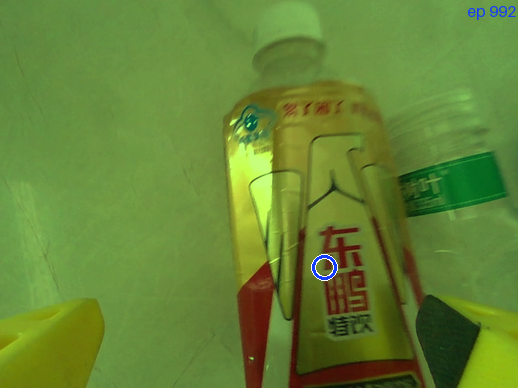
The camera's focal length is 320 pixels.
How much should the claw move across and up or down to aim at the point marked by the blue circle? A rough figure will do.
Right: 2 cm / up: 1 cm
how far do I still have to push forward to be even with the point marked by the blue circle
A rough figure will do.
1 cm
